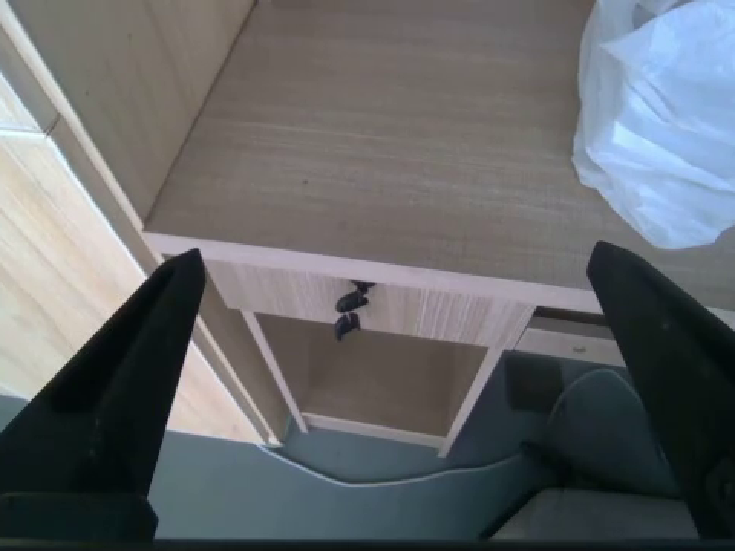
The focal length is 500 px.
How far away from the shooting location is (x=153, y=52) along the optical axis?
0.376 meters

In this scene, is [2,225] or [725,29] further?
[2,225]

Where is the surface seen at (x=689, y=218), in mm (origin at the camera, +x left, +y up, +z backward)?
(-228, 40, -364)

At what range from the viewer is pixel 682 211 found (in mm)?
363

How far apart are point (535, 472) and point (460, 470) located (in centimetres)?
14.4

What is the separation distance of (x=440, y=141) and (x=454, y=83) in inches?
3.15

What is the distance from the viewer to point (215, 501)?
0.945 meters

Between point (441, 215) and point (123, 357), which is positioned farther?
point (441, 215)

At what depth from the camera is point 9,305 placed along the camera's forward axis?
0.512 metres

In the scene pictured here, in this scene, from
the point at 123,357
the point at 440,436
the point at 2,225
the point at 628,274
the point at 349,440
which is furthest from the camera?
the point at 349,440

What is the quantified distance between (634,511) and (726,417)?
3.426ft

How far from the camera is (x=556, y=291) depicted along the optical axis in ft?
1.216

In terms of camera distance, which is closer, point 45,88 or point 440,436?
point 45,88

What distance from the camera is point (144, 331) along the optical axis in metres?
0.095

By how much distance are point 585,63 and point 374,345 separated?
0.664 metres

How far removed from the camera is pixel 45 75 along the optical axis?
27.6 centimetres

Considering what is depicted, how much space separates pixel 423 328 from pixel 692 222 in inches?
9.24

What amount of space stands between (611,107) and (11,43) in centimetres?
37.5

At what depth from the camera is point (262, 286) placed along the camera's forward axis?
46.6cm

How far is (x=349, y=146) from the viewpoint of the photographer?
0.434 meters

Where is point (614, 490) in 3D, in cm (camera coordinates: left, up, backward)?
(-46.8, -40.9, -96.0)

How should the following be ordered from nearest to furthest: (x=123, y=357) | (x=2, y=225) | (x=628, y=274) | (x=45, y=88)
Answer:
(x=123, y=357)
(x=628, y=274)
(x=45, y=88)
(x=2, y=225)

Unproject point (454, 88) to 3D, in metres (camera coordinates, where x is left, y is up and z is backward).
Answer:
(-0.081, 0.177, -0.480)
